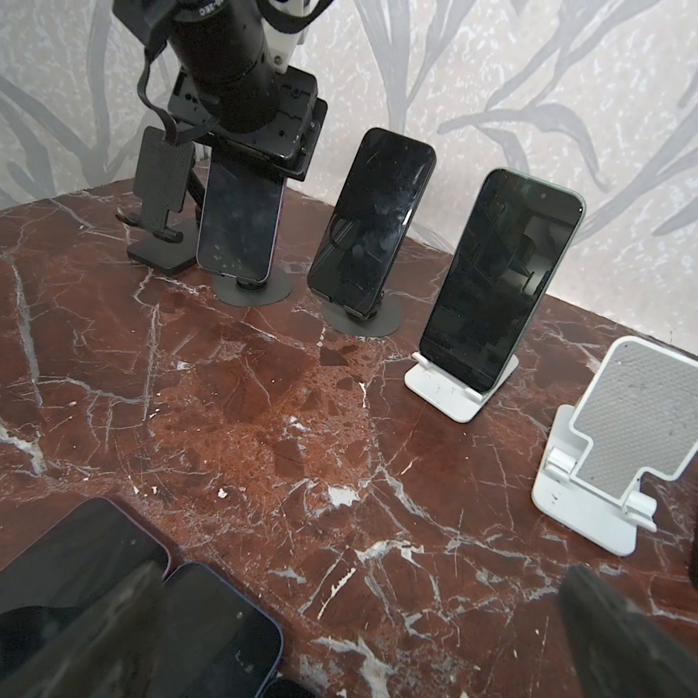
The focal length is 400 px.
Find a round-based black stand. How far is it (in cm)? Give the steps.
Position in the image: (236, 295)
Endpoints: (214, 292), (292, 284)
Size in the image = √((292 - 214)² + (292 - 284)²) = 78 px
True size ≈ 8.2 cm
Depth = focal length × true size / size in the image = 400 × 8.2 / 78 = 42.1 cm
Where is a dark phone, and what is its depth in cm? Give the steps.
Position in the image: (244, 192)
Endpoints: (202, 208), (278, 221)
Size in the image = √((278 - 202)² + (221 - 208)²) = 77 px
True size ≈ 7.0 cm
Depth = focal length × true size / size in the image = 400 × 7.0 / 77 = 36.4 cm
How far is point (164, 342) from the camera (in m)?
0.354
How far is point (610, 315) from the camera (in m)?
0.502
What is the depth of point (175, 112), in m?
0.307
